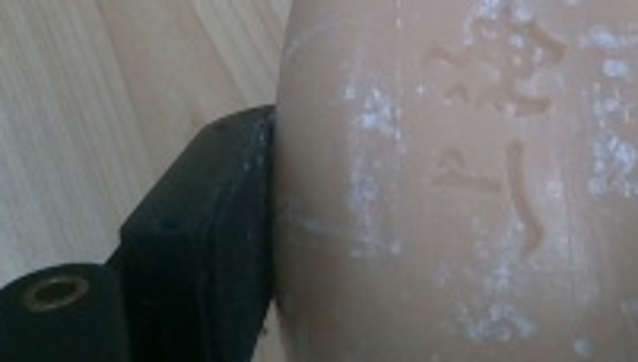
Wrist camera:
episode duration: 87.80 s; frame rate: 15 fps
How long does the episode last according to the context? 87.80 s
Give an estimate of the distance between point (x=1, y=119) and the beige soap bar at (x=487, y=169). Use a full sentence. The distance from point (x=1, y=119) to the beige soap bar at (x=487, y=169) is 13.4 cm.
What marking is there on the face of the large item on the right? Engraved characters or strokes
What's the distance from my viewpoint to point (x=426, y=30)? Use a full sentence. As far as I can tell, point (x=426, y=30) is 7.4 cm from the camera.
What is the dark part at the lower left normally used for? It is a gripper finger, used for grasping and holding objects.
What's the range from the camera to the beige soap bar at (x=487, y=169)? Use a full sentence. The distance between the lens and the beige soap bar at (x=487, y=169) is 7.0 cm.
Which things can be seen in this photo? A beige soap-like bar, a black gripper finger and a light wooden surface.
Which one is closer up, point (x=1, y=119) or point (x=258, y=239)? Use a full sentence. In the depth comparison of point (x=1, y=119) and point (x=258, y=239), the closer one is point (x=258, y=239).
